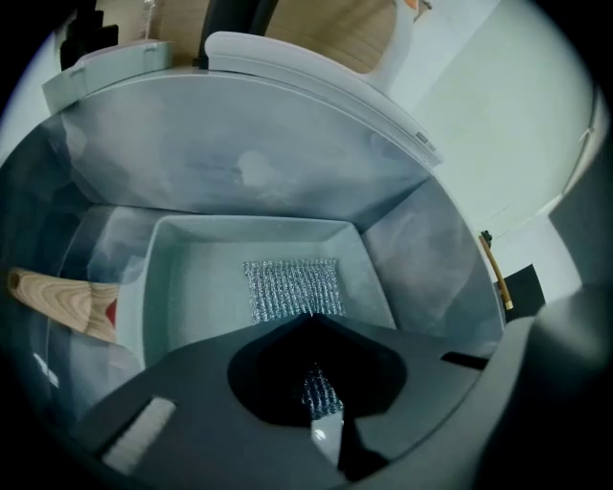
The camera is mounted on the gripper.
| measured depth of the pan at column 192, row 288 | 4.2 in |
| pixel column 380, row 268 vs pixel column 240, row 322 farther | Pixel column 380, row 268 |
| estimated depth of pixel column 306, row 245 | 6.8 in |
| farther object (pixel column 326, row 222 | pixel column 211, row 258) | Pixel column 326, row 222 |
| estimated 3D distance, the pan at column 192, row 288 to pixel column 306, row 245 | 5.0 in |
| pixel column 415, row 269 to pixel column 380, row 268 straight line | 1.7 in |
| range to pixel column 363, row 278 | 5.8 in |
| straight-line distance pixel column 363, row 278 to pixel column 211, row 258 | 6.1 in |
